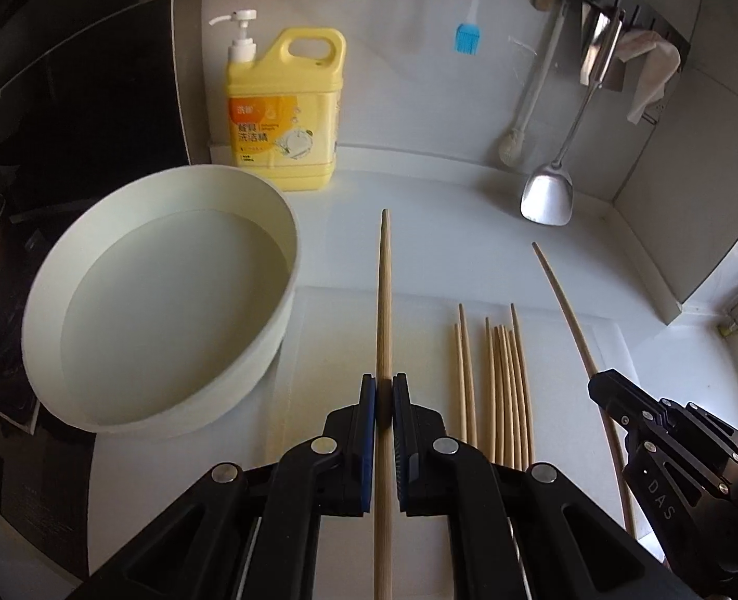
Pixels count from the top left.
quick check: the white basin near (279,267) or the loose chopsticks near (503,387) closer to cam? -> loose chopsticks
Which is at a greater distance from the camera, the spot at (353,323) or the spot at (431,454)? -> spot at (353,323)
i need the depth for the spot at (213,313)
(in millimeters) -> 255
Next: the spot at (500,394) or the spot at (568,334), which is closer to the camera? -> spot at (500,394)
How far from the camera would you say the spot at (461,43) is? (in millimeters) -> 266
